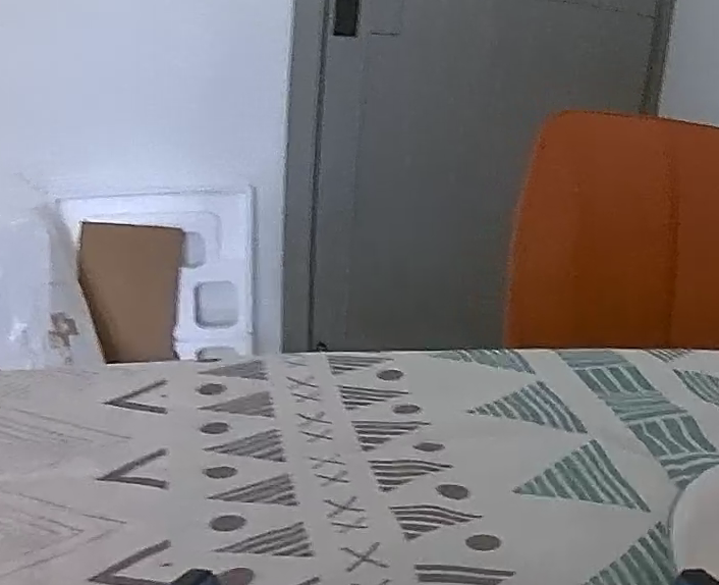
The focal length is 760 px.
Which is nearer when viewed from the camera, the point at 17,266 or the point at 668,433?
the point at 668,433

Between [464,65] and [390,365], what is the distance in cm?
127.3

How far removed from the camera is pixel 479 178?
177.3 centimetres

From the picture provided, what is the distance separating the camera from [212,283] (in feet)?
5.770

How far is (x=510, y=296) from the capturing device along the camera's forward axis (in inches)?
29.59

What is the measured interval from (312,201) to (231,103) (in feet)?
0.966

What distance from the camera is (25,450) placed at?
17.17 inches

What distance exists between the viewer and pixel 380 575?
0.344 metres

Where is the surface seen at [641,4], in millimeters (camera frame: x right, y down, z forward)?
(653, -718, 1658)

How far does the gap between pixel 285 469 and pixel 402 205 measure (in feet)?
4.549

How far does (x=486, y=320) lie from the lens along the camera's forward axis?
189.2 cm

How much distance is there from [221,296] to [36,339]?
458 millimetres

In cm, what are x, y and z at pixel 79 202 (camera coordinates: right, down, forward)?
(-64.6, -22.0, 166.5)

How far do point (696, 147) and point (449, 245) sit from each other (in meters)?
0.985

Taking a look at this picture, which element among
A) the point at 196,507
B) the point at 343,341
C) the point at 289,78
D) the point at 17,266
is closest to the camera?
the point at 196,507

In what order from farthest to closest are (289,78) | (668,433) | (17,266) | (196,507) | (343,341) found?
(343,341), (289,78), (17,266), (668,433), (196,507)

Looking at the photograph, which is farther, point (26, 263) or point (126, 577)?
point (26, 263)

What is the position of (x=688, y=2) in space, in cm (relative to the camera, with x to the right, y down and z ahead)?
(75.1, -71.6, 159.3)

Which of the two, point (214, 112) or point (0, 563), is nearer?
point (0, 563)

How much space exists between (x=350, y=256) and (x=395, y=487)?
140.3cm

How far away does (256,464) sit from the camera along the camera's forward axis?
43.5cm

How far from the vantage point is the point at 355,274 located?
1.819 m

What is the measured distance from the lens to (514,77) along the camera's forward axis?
169.6 cm
